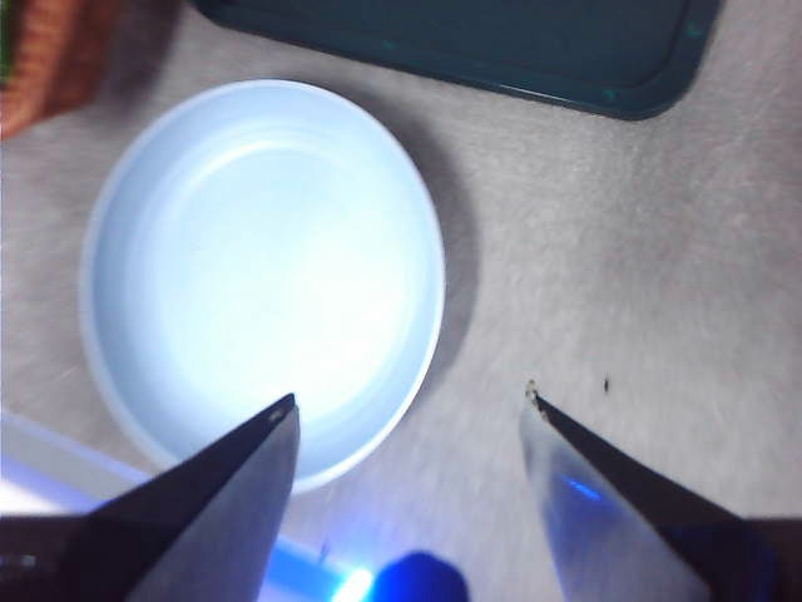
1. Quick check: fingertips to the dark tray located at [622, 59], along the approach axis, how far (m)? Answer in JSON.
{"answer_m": 0.166}
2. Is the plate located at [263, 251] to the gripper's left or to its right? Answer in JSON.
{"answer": "left"}
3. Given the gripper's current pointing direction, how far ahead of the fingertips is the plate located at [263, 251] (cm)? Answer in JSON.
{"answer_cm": 18.7}
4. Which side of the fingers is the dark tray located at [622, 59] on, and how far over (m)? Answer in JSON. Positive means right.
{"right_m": 0.092}
